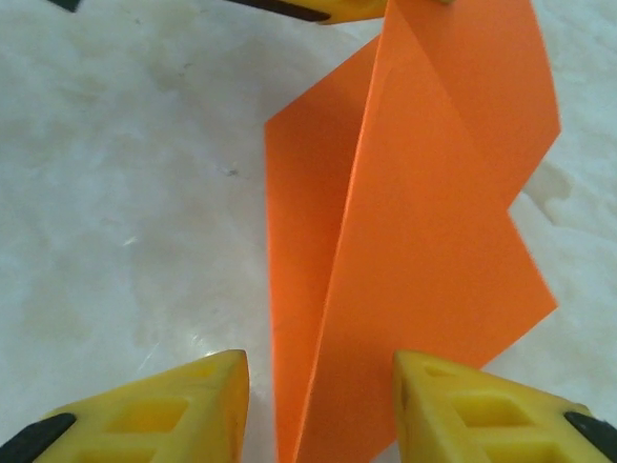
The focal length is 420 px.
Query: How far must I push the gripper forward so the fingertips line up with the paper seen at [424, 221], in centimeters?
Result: 2.1 cm.
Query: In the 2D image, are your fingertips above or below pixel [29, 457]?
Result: Above.
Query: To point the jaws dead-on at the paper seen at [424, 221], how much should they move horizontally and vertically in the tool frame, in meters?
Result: Right 0.025 m, then up 0.027 m.
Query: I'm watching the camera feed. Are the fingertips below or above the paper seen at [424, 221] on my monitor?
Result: Below.
